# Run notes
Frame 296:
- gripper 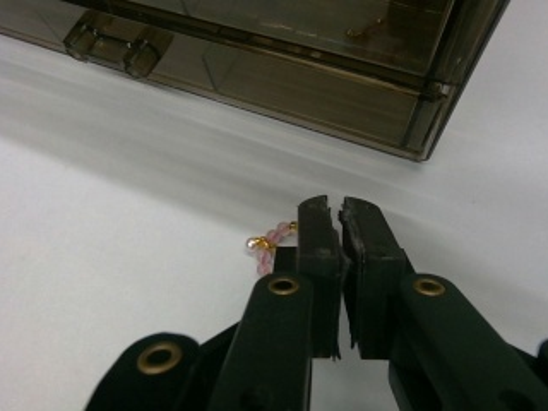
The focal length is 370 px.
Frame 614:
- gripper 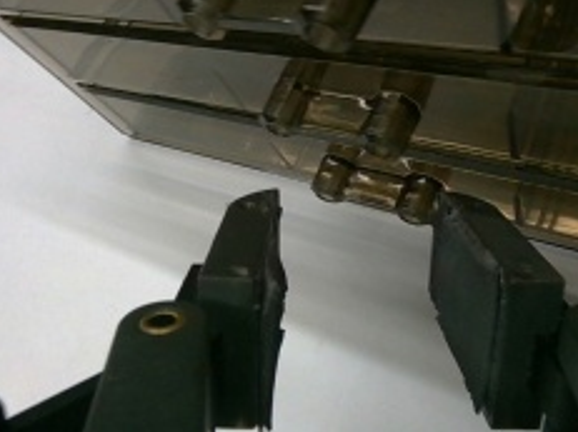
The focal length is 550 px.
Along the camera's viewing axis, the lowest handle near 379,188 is 14 cm out.
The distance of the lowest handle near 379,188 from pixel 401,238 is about 2 cm.
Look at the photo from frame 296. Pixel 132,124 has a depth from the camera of 15 cm.
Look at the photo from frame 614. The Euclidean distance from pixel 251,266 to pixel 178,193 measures 13 cm.
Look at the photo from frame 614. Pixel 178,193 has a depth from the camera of 20 cm.
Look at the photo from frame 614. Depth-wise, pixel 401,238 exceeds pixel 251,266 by 8 cm.
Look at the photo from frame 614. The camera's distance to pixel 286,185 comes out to 18 cm.
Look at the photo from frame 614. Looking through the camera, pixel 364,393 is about 14 cm away.
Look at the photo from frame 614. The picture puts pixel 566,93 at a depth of 8 cm.
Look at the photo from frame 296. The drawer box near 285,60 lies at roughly 11 cm from the camera.
